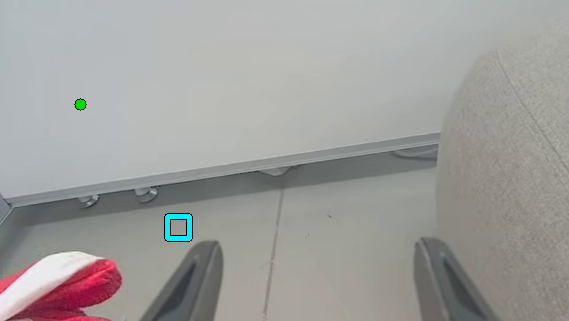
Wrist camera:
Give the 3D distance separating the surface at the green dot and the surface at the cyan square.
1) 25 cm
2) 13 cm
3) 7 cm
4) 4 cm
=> 1
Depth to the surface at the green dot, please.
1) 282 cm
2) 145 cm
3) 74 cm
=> 3
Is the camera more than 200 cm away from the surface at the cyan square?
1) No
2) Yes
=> 1
